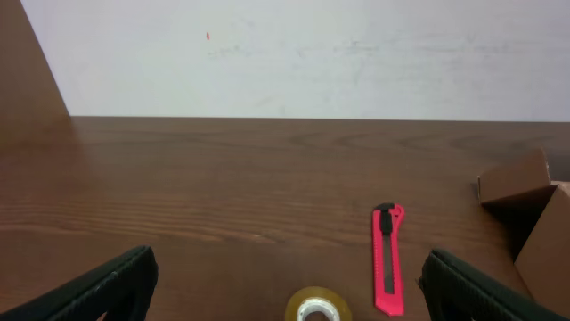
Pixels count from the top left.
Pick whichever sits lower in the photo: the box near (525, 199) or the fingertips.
the fingertips
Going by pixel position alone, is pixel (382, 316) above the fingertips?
no
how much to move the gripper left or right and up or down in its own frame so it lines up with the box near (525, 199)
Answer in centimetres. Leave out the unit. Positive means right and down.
(24.6, 9.2)
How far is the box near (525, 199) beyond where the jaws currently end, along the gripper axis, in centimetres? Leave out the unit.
17.6
